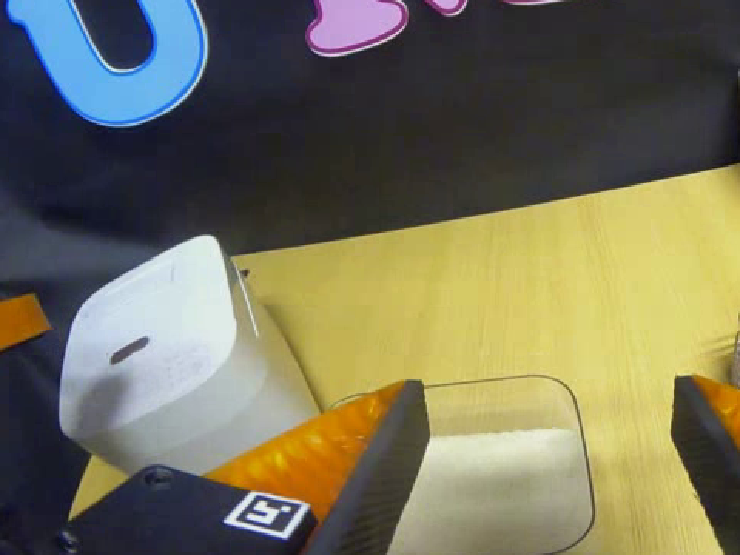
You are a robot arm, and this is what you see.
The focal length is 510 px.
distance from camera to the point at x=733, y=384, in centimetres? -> 34.7 centimeters
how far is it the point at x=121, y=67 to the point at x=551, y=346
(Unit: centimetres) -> 63.0 centimeters
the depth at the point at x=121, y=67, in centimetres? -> 52.7 centimeters
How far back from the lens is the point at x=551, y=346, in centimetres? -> 48.9 centimeters
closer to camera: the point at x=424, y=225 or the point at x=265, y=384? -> the point at x=265, y=384
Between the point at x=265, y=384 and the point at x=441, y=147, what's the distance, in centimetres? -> 40.1 centimeters
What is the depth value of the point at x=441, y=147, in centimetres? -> 61.2 centimeters
